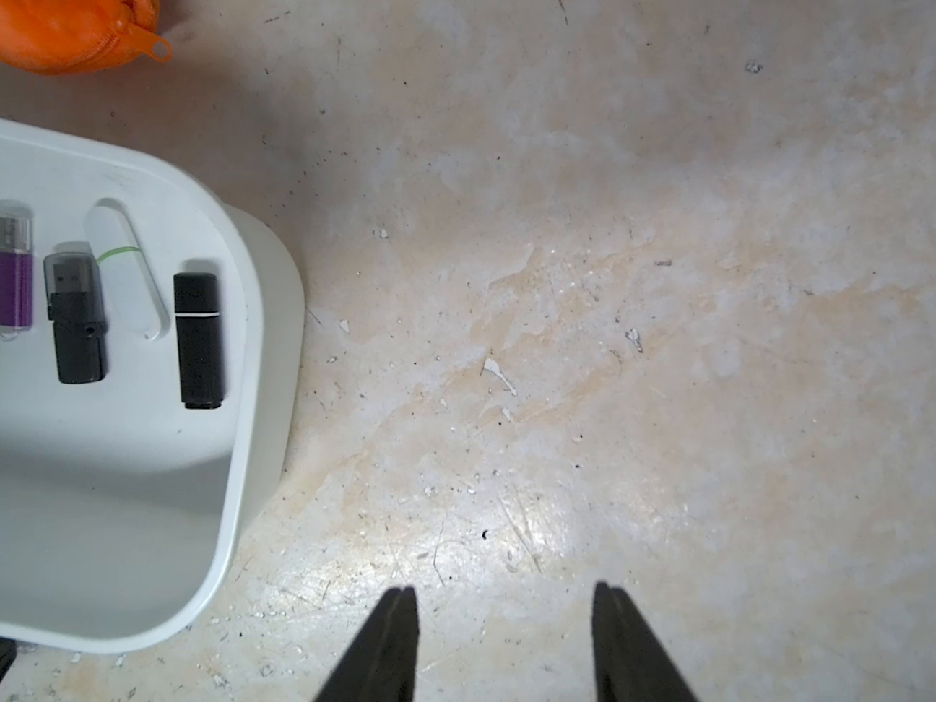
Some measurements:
The shallow white tray located at [27, 507] is on the left or the right of the end effector?
Left
how much further does the gripper need to advance to be level with the shallow white tray located at [27, 507]
Answer in cm. No need to be exact.
10 cm
